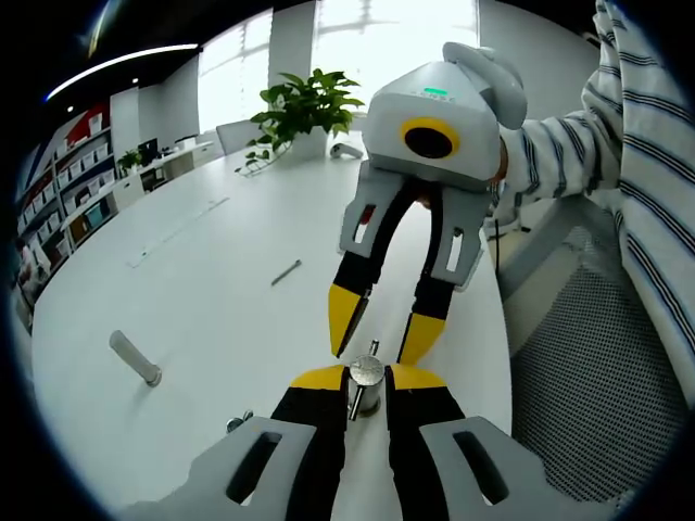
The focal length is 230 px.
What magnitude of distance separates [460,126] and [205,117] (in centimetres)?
448.0

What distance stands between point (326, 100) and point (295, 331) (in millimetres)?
775

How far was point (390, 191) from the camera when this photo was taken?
13.8 centimetres

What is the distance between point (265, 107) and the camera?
2.352 metres

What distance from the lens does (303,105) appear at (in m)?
0.634

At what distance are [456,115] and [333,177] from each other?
552 millimetres

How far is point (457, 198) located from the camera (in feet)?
0.423

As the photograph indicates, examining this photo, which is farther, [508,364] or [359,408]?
[508,364]

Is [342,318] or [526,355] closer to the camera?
[342,318]

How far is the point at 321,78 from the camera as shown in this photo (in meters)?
0.596

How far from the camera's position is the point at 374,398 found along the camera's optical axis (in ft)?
0.443

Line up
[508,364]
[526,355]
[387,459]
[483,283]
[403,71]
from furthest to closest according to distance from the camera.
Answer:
[403,71], [483,283], [526,355], [508,364], [387,459]

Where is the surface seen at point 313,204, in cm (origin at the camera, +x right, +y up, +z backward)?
(-9.9, 12.1, -43.8)

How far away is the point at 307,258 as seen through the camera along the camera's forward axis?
29.7 centimetres

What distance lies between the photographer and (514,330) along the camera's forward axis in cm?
25.2

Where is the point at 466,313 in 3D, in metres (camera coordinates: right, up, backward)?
(0.115, -0.053, -0.233)

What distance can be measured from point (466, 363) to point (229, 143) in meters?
1.461
